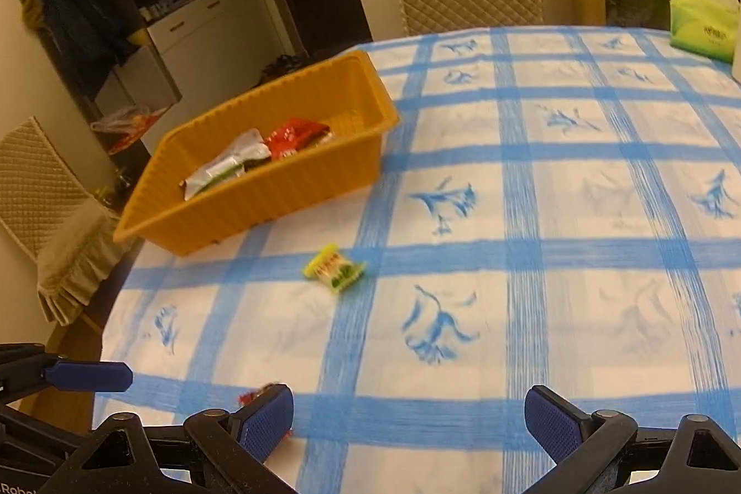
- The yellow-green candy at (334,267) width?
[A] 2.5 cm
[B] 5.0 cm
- [A] 2.5 cm
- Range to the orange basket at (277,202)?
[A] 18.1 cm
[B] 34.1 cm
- [B] 34.1 cm
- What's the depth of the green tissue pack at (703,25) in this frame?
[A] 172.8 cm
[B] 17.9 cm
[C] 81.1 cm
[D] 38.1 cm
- [D] 38.1 cm
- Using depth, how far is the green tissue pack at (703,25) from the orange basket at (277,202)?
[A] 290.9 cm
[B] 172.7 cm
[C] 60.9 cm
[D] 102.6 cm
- [C] 60.9 cm
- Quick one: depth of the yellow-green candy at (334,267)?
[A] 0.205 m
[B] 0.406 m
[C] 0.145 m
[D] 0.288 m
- [D] 0.288 m
